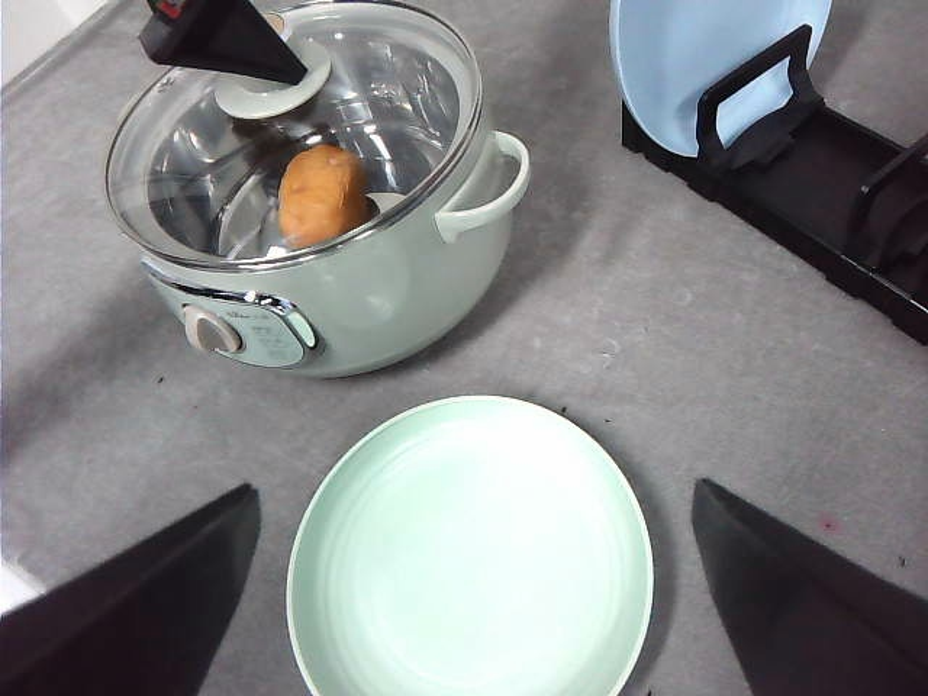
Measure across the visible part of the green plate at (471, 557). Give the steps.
Actual span ≈ 19.5 cm
Edges: (295, 545), (648, 545)
Span in pixels = 648 - 295 = 353 px
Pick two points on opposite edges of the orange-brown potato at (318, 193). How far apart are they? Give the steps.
Actual span ≈ 6.1 cm
Edges: (280, 208), (364, 177)
Span in pixels = sqrt((364 - 280)^2 + (208 - 177)^2) = 90 px
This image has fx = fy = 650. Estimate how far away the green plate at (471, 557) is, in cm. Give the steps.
Distance from the camera = focal length * actual span / span in pixels = 650 * 19.5 / 353 = 35.9 cm
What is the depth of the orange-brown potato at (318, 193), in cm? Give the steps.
Distance from the camera = focal length * actual span / span in pixels = 650 * 6.1 / 90 = 44.1 cm
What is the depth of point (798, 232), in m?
0.44
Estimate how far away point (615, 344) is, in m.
0.44
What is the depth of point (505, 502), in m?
0.39
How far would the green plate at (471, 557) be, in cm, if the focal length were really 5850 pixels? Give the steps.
Distance from the camera = focal length * actual span / span in pixels = 5850 * 19.5 / 353 = 323.2 cm
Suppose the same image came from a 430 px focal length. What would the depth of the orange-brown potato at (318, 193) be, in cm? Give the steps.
Distance from the camera = focal length * actual span / span in pixels = 430 * 6.1 / 90 = 29.1 cm
